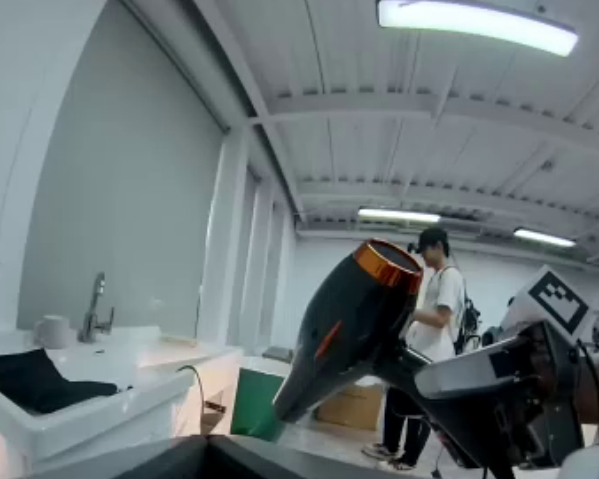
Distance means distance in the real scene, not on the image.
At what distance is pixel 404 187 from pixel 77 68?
13.047ft

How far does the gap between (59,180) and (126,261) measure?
541 mm

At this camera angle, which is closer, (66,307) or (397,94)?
(66,307)

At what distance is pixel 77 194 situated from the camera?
84.8 centimetres

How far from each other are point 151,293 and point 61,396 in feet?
3.903

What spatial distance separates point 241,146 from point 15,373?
2.449 m

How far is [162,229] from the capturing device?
1496 mm

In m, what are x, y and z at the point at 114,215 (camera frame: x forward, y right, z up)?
(1.071, -0.843, 0.153)

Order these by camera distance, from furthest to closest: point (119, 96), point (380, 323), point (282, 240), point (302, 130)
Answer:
point (282, 240) > point (302, 130) > point (119, 96) > point (380, 323)

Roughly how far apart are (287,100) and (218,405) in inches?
101.65

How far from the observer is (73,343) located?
2.012 feet

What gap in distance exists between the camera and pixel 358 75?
2285mm

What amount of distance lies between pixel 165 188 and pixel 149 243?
0.386 m

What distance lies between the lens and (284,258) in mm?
4280

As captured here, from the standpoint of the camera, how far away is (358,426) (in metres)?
2.302

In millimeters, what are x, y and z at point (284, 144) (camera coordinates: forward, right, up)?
(3338, -145, 1146)

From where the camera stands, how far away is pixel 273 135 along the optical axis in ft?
9.392

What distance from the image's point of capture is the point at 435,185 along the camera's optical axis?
13.408ft

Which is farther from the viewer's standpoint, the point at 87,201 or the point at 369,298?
the point at 87,201

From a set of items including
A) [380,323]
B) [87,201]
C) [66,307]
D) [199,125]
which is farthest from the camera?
[199,125]

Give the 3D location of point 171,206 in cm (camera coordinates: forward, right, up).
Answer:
(159.3, -79.3, 23.8)

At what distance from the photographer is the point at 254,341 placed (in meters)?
3.053
